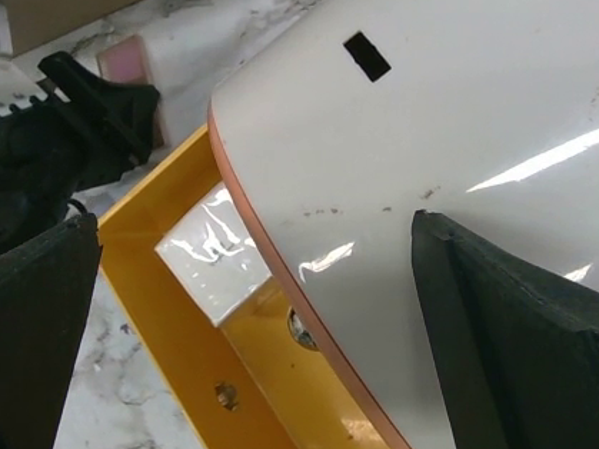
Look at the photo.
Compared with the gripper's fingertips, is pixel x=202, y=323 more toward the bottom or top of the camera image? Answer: bottom
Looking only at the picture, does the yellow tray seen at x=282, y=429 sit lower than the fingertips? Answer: yes
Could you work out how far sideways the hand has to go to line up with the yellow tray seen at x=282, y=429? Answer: right by 0.008 m
